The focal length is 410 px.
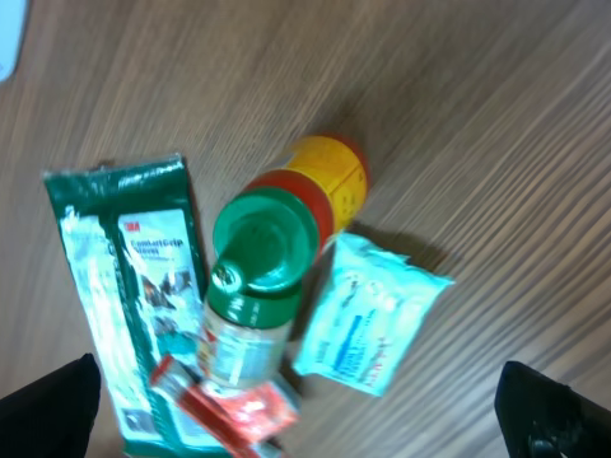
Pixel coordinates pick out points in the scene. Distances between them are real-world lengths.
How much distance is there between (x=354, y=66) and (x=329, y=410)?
284 millimetres

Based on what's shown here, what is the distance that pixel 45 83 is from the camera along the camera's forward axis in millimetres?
331

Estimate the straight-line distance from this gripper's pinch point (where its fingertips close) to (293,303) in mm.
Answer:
194

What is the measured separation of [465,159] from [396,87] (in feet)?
0.216

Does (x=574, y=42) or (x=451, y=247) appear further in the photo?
(x=451, y=247)

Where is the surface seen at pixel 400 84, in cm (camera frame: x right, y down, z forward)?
(6.2, -9.4, 26.9)

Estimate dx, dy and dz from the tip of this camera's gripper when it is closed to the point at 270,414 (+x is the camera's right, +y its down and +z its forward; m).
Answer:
(-0.027, 0.121, 0.250)

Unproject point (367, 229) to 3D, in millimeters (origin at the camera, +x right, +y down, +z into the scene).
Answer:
(45, 0, 305)

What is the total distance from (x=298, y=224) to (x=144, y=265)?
0.712 feet

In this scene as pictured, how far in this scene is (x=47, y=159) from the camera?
0.354 metres

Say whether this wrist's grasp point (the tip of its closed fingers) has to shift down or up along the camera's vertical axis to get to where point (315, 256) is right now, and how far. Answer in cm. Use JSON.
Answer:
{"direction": "up", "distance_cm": 2.2}

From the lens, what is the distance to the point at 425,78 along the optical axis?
10.43 inches

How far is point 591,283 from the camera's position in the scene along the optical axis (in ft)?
0.917

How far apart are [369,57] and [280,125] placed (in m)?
0.076

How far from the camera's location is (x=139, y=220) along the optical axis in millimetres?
335

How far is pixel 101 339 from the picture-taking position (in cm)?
38.6

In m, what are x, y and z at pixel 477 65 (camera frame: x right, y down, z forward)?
(0.107, -0.101, 0.256)

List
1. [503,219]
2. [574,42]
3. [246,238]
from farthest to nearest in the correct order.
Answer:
[503,219]
[574,42]
[246,238]

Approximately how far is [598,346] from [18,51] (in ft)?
1.617

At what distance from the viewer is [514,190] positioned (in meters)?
0.273

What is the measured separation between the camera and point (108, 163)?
13.42 inches

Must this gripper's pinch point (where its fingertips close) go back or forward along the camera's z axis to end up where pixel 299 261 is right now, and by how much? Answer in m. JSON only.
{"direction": "forward", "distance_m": 0.088}

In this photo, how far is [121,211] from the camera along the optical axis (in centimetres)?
34.0

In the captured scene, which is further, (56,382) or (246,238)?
(246,238)

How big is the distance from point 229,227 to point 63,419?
0.370 feet

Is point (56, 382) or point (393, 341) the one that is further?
point (393, 341)

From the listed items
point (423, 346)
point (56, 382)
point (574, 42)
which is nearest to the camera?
point (56, 382)
